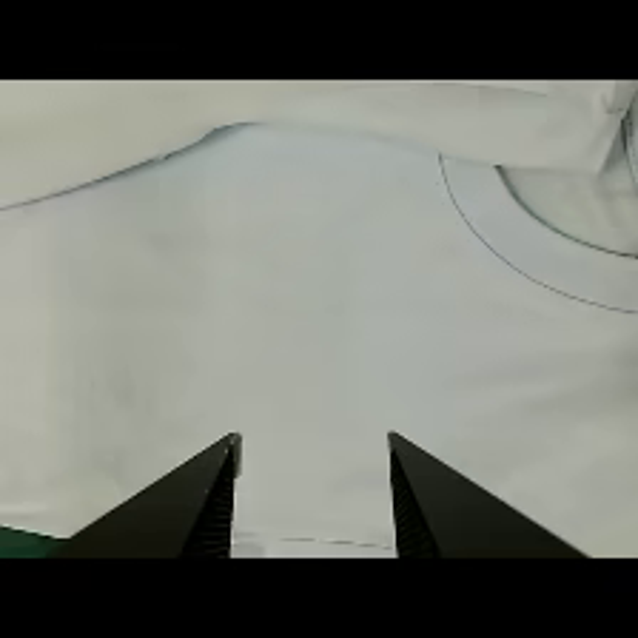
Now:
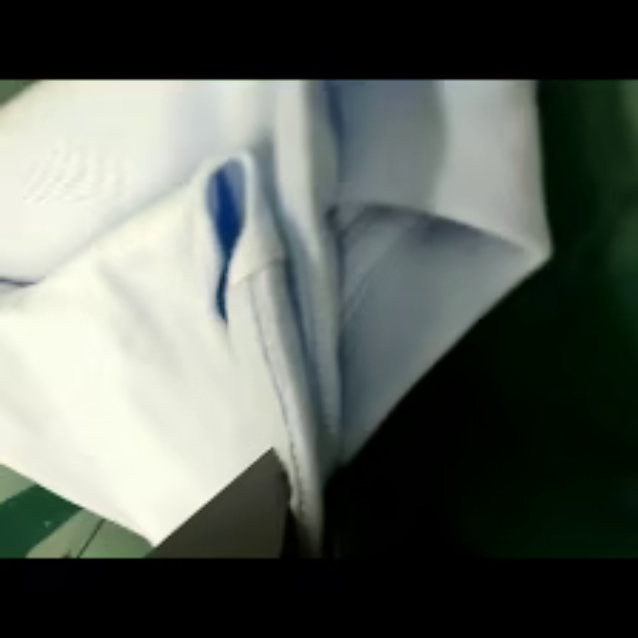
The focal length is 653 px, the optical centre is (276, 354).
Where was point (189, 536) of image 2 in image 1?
on the gripper
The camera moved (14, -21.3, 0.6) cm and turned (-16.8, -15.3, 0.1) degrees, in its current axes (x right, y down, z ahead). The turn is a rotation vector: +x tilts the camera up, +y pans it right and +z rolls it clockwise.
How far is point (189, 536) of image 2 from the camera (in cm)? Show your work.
Match in image 1: it moves with the camera, so can't triangulate
Depth by eye: about 11.0 cm
